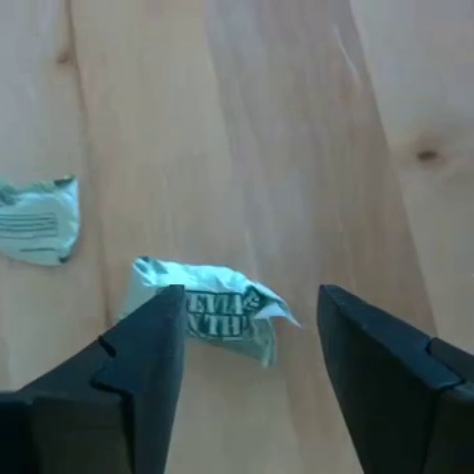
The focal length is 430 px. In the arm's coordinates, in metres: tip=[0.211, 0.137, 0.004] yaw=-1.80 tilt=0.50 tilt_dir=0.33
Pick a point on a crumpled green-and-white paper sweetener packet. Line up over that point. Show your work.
Crumpled green-and-white paper sweetener packet: pixel (212, 316)
Where the gripper would land: (269, 303)
Gap right in the picture ≈ -0.016 m
Gap up in the picture ≈ -0.005 m
Picture right, in the arm's axes = (cos(yaw), sin(yaw)) = (cos(-1.80), sin(-1.80)) = (-0.227, -0.974)
Picture up, in the arm's axes = (-sin(yaw), cos(yaw)) = (0.974, -0.227)
Move = gap right × picture right + gap up × picture up = -0.016 × (-0.227, -0.974) + (-0.005) × (0.974, -0.227) = (-0.001, 0.017) m
New position = tip + move = (0.211, 0.137) + (-0.001, 0.017) = (0.210, 0.154) m
Distance to move = √((-0.001)² + 0.017²) = 0.017 m
Lined up before the move (within 0.02 m)? 0.017 < 0.02, so yes
